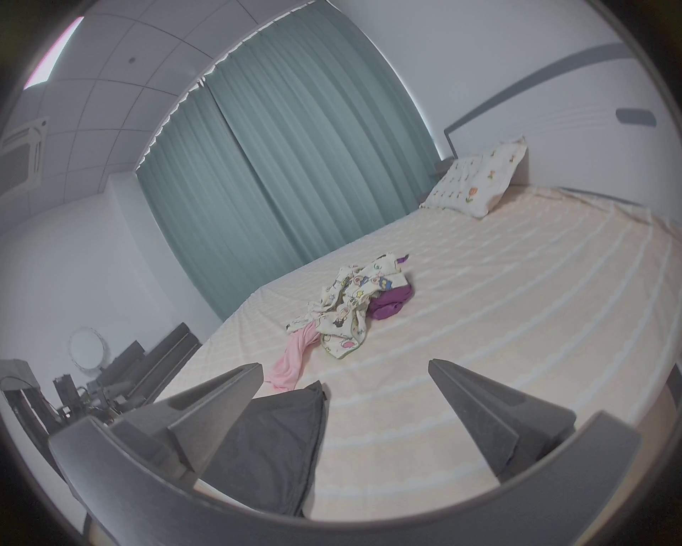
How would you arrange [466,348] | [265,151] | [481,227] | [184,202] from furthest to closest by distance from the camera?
1. [184,202]
2. [265,151]
3. [481,227]
4. [466,348]

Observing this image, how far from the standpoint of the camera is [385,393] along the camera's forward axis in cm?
27.5

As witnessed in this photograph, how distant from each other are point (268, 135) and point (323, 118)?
0.54m

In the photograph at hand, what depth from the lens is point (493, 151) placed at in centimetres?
58.8

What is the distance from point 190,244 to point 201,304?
2.829 ft

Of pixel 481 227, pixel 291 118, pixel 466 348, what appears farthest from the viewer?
pixel 291 118

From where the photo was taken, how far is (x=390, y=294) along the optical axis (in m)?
0.45

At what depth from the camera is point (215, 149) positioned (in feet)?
4.84

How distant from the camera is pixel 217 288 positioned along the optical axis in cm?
218.3

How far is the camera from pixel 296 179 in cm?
156.8

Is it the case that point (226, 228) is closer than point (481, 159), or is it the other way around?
point (481, 159)

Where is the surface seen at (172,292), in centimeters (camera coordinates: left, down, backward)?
(220.3, 25.2, -187.8)

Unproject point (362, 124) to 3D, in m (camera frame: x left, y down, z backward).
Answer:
(-0.187, -1.285, -1.322)

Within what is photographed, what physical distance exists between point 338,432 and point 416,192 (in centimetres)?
177.6

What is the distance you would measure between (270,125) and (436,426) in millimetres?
2128

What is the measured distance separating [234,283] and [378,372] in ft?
7.48

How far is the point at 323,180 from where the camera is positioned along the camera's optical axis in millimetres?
1550

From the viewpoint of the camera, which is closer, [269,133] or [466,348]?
[466,348]

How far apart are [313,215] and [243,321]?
1133mm

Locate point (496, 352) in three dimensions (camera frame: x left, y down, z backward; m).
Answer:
(-0.247, 0.124, -0.224)

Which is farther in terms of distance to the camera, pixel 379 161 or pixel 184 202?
pixel 184 202

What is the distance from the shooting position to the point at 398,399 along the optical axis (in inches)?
9.97

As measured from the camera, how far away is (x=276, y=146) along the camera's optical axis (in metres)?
1.45
